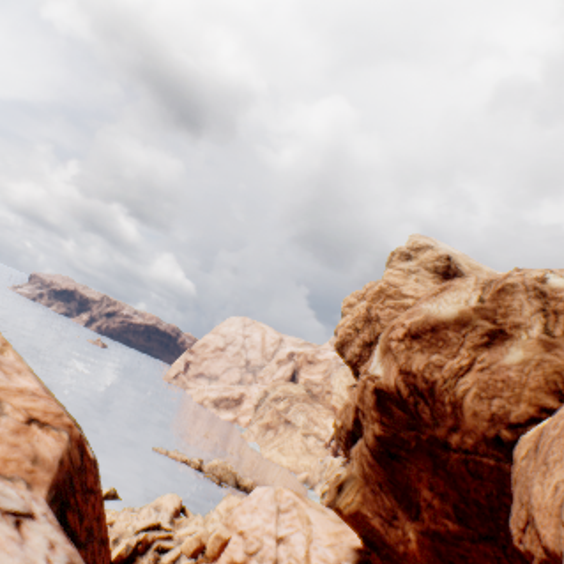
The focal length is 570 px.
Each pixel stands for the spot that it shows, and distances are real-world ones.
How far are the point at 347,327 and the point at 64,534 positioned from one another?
212 ft

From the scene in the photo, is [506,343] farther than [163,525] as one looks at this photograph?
No

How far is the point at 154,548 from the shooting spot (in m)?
39.5

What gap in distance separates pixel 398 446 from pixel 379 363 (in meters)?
3.75

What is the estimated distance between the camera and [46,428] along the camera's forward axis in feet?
43.1

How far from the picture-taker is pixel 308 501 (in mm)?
40927

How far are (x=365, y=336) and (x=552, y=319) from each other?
156 ft

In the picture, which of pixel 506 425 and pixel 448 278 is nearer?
pixel 506 425

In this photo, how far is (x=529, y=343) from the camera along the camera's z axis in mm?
24712

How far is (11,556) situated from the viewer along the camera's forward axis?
9440 millimetres

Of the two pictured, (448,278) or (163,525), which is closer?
(163,525)

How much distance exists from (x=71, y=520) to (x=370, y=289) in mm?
67903

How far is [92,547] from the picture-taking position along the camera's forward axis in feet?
43.0

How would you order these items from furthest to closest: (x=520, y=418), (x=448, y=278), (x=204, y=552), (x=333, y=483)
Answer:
1. (x=448, y=278)
2. (x=204, y=552)
3. (x=333, y=483)
4. (x=520, y=418)

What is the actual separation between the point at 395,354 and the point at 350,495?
347 inches

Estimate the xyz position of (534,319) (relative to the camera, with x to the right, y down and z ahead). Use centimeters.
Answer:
(953, 122, 2470)

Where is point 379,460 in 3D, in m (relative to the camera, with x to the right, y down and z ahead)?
(4.28, 8.34, 29.78)

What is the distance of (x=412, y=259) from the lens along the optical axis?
83.2 m

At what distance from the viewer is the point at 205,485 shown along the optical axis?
3078 inches

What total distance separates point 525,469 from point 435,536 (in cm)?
881

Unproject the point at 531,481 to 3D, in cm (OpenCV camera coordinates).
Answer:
(742, 601, 2027)

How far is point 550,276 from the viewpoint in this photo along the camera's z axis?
2508cm

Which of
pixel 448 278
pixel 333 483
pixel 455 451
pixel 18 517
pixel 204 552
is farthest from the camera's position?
pixel 448 278
